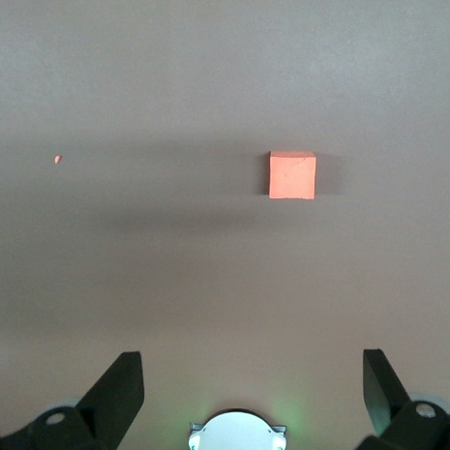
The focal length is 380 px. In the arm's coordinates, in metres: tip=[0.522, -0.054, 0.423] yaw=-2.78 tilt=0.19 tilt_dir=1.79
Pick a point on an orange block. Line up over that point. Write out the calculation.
Orange block: pixel (291, 174)
Spot straight below the gripper: (274, 181)
Gap right in the image ≈ 0.024 m
Gap up in the image ≈ 0.009 m
Image right, in the arm's axes = (cos(yaw), sin(yaw)) = (cos(-2.78), sin(-2.78)) = (-0.935, -0.354)
Image up, in the arm's axes = (-sin(yaw), cos(yaw)) = (0.354, -0.935)
Move = gap right × image right + gap up × image up = 0.024 × (-0.935, -0.354) + 0.009 × (0.354, -0.935) = (-0.019, -0.017) m
New position = tip + move = (0.522, -0.054) + (-0.019, -0.017) = (0.503, -0.071) m
Distance to move = √((-0.019)² + (-0.017)²) = 0.025 m
Lined up before the move (within 0.02 m)? 0.025 ≥ 0.02, so no
